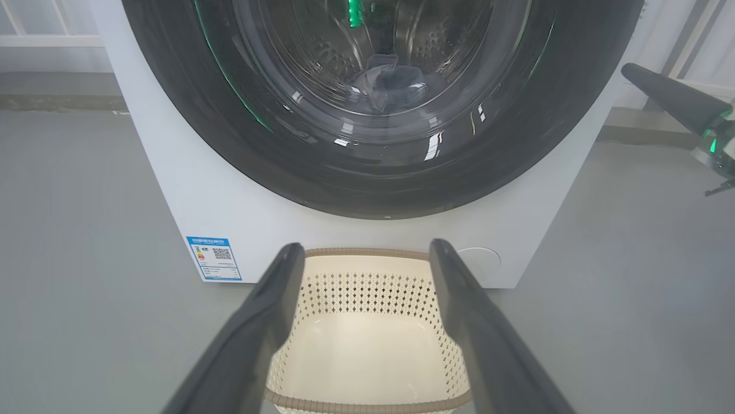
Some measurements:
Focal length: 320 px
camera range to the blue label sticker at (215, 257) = 504 mm
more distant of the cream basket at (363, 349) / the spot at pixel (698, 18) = the spot at pixel (698, 18)
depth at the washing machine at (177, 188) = 420 mm
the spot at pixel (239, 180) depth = 410 mm
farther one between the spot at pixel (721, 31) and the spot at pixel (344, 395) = the spot at pixel (721, 31)
